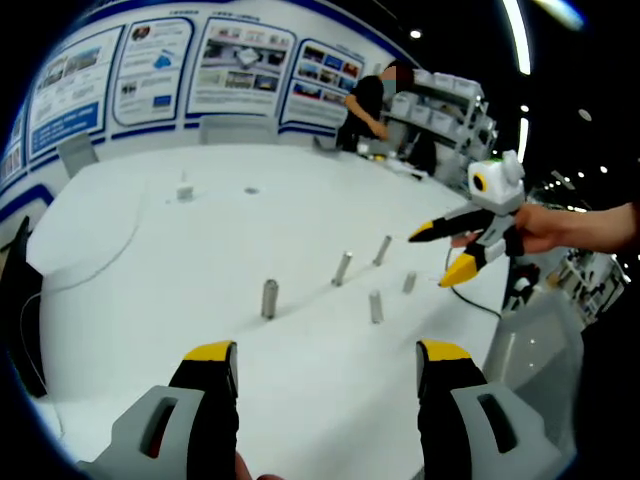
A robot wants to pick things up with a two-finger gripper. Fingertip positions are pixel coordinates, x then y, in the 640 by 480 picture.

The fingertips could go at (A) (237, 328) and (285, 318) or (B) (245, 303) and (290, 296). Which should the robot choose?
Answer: B

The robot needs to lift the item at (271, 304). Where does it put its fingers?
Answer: [[253, 304], [284, 299]]

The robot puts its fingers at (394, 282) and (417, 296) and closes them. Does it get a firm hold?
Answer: No

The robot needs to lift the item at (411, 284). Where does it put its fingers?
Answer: [[400, 278], [418, 287]]

